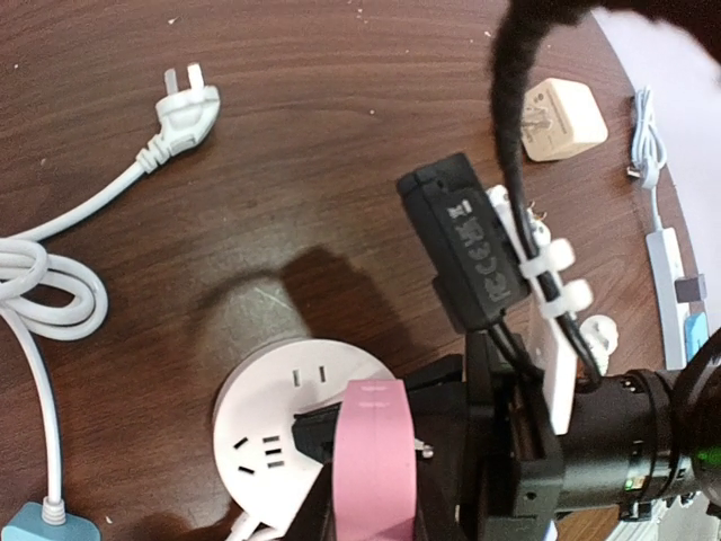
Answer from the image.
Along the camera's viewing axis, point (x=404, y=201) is 111 mm out.
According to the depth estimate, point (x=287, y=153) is 211 mm from the camera.
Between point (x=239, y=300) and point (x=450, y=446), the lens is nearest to point (x=450, y=446).
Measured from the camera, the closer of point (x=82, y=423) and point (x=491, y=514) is point (x=491, y=514).
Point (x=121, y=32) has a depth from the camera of 174 mm.
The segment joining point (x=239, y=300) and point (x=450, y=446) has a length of 128 mm.
